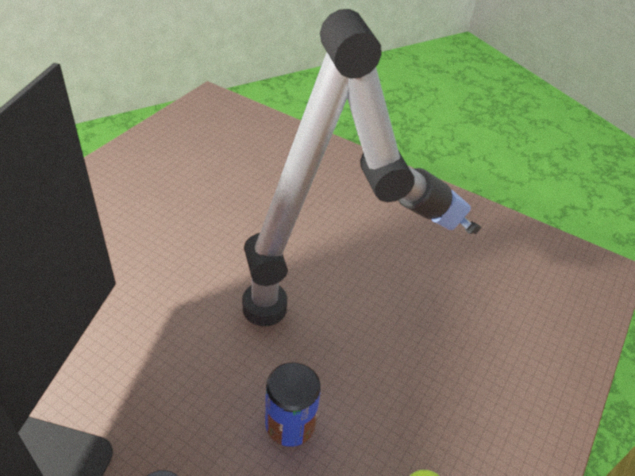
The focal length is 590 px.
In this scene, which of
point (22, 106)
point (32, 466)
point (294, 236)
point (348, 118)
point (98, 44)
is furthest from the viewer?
point (348, 118)

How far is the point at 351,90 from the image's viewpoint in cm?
72.5

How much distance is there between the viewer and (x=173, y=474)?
0.664 m

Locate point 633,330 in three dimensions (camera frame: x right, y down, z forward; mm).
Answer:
(1111, 325, 2087)

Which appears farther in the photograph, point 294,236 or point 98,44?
point 98,44

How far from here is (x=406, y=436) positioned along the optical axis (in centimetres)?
87.5

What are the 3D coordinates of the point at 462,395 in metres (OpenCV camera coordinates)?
(0.227, 0.247, 0.930)

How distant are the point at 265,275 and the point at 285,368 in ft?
0.522

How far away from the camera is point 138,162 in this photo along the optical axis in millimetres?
1282

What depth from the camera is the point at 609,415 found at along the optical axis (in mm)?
1839

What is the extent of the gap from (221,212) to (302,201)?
1.275ft

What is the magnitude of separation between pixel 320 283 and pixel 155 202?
1.262 ft

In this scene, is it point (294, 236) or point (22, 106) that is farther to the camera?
point (294, 236)

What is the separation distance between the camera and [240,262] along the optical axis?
109.7cm

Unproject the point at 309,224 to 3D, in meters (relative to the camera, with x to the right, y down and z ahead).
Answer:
(-0.015, -0.028, 1.182)

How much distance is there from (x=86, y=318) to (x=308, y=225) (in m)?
0.483

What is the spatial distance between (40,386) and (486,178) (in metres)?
2.234

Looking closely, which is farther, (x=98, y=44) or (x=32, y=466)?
(x=98, y=44)

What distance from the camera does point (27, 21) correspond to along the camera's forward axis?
2.332 meters

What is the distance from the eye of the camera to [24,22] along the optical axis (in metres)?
2.328

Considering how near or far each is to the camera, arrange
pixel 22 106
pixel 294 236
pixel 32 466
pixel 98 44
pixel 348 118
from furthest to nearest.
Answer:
pixel 348 118 > pixel 98 44 > pixel 294 236 > pixel 32 466 > pixel 22 106

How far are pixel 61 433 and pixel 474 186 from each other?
6.922ft

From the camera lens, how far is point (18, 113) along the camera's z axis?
59.3 centimetres
